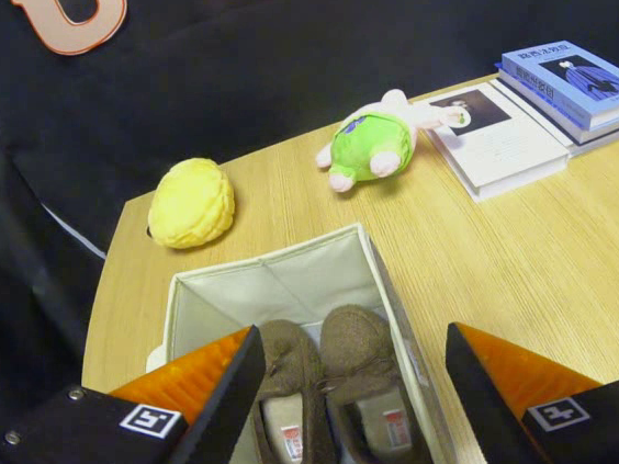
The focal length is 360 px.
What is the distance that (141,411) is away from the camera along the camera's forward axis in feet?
0.260

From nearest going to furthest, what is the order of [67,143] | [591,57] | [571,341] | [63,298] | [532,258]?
[571,341] < [532,258] < [591,57] < [67,143] < [63,298]

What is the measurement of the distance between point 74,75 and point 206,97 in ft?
1.151

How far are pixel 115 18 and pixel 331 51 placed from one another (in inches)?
19.29

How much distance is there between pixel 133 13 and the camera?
0.546m

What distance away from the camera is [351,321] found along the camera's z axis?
0.366m

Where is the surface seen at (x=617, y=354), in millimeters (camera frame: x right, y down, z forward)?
(304, 164, 247)

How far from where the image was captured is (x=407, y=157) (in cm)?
49.4

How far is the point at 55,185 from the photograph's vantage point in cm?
89.0

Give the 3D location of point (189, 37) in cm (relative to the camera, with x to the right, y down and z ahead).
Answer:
(-26.5, -44.6, 61.4)

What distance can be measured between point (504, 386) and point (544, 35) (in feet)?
3.151

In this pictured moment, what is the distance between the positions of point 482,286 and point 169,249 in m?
0.533

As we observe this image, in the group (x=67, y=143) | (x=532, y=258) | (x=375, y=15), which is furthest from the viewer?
(x=67, y=143)

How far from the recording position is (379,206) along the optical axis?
20.48 inches

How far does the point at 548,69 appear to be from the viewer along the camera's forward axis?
448 millimetres

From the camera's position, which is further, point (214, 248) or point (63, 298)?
point (63, 298)

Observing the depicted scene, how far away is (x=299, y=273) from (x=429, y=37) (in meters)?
0.669

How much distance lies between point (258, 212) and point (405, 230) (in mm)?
261

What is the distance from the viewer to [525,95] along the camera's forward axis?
1.690 ft

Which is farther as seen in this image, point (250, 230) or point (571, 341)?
point (250, 230)

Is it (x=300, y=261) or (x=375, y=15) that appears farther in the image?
(x=375, y=15)

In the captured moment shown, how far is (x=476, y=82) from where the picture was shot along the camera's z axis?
66.6 centimetres

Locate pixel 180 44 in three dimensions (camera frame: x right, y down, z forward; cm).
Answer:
(-28.7, -43.5, 62.4)
